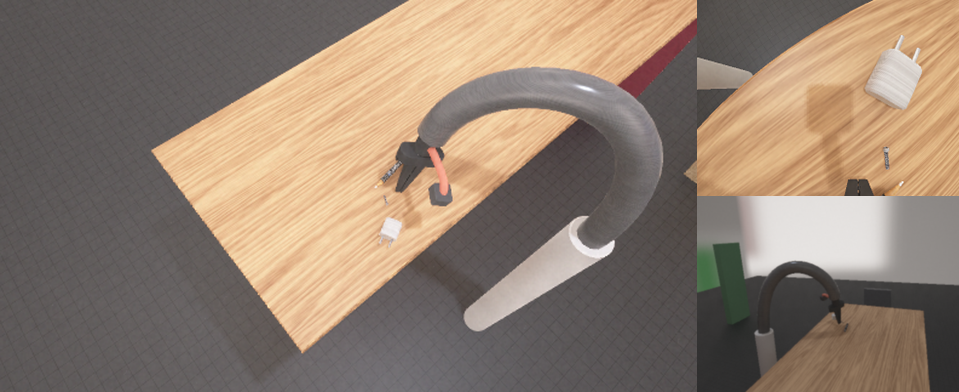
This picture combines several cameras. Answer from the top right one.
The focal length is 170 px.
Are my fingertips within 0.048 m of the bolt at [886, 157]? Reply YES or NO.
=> YES
